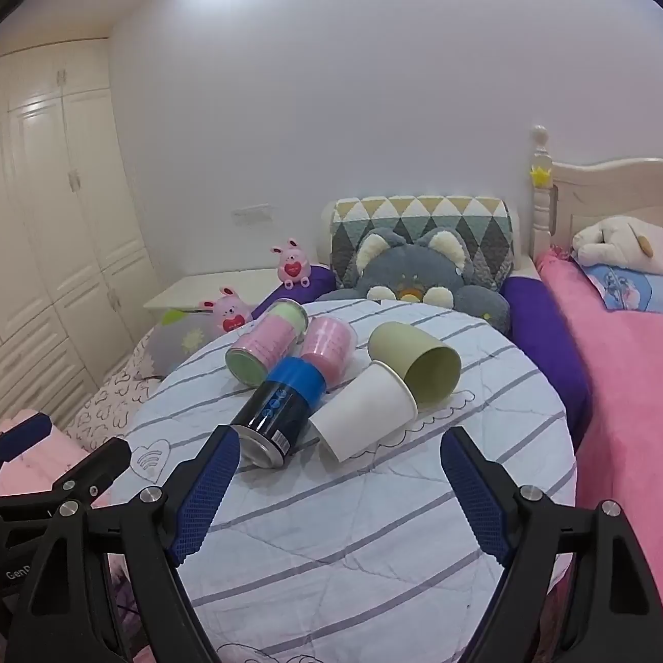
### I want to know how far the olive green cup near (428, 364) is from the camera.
35.5 centimetres.

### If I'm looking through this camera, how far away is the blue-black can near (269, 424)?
27.7 centimetres.

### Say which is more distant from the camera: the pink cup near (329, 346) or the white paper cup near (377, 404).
The pink cup.

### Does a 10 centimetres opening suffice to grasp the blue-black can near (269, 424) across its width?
Yes.

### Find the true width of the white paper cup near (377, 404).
5.9 centimetres.

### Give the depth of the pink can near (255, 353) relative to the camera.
37.7 centimetres.

